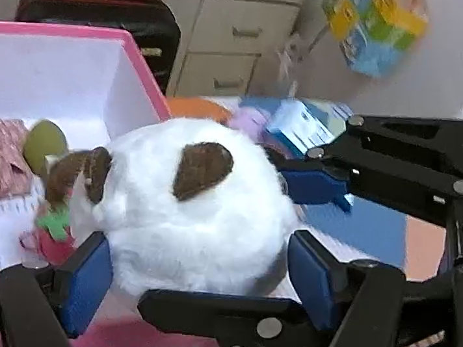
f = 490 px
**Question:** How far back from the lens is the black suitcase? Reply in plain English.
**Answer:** Maybe 1034 millimetres.

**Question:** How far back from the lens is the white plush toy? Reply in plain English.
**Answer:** Maybe 143 millimetres.

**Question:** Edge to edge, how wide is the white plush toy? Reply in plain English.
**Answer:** Looks like 76 millimetres.

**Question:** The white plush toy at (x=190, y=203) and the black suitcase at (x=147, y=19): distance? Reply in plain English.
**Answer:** Roughly 934 millimetres.

